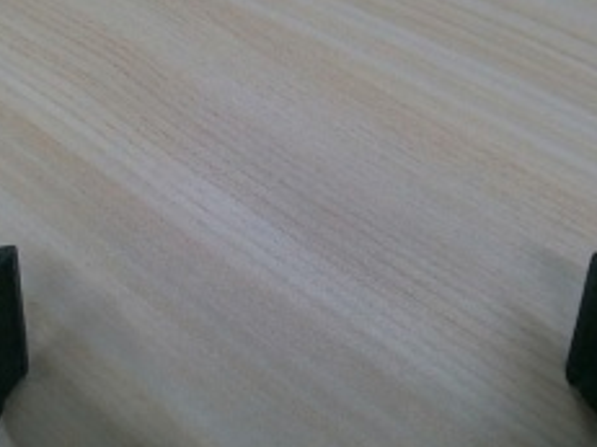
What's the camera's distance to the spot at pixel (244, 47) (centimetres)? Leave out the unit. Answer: 13
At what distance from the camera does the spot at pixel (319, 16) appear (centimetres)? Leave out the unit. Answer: 14
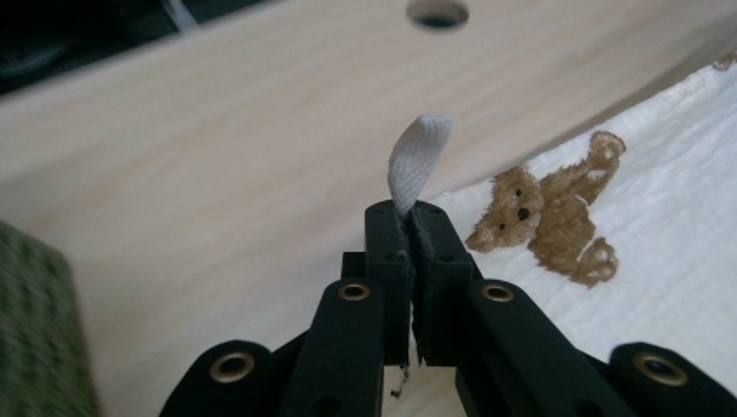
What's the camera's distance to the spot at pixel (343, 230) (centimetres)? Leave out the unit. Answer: 20
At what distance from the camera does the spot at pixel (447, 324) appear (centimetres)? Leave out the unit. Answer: 8
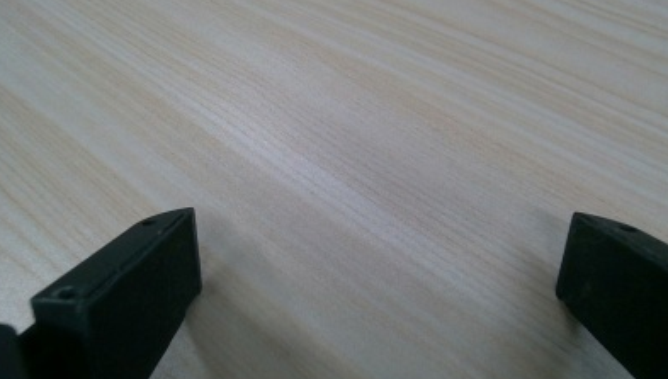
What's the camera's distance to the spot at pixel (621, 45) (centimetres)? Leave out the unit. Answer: 14
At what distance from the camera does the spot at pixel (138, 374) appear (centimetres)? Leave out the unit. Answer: 6
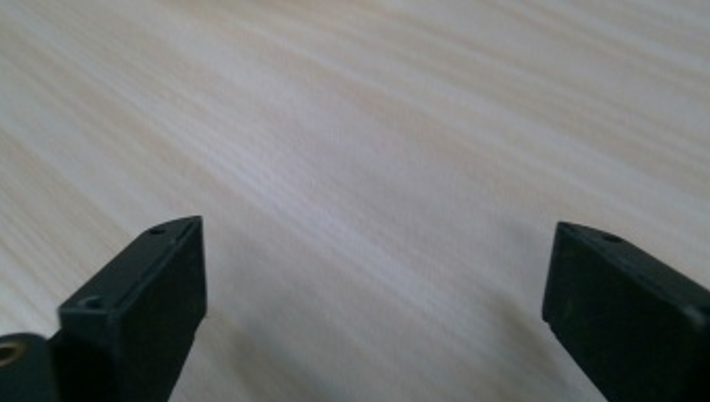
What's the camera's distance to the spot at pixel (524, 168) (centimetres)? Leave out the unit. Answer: 13
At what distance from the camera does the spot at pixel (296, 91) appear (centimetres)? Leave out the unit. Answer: 15
